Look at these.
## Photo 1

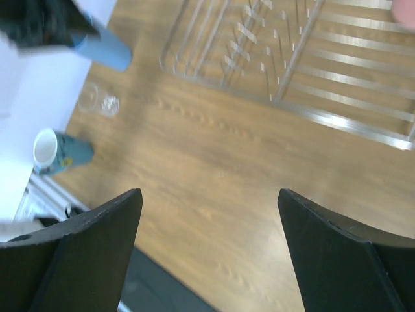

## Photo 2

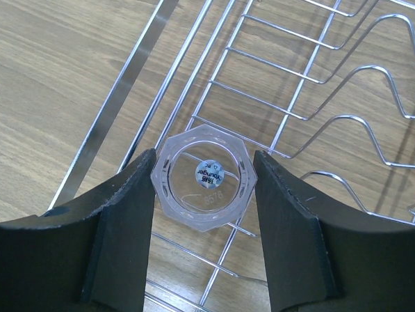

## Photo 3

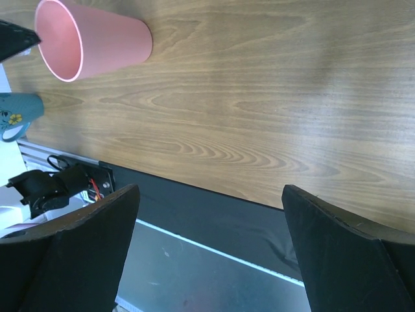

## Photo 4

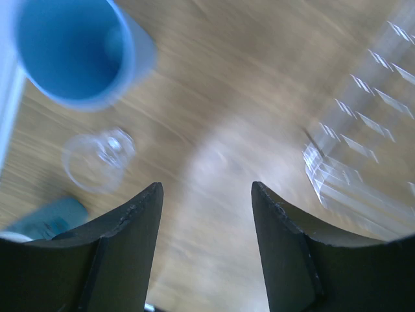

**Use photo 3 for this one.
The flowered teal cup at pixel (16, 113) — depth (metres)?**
0.538 meters

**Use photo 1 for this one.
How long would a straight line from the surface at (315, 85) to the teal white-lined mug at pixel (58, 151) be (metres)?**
0.516 meters

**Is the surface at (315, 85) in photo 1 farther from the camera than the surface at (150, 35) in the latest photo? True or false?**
True

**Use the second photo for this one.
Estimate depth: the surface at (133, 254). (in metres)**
0.100 meters

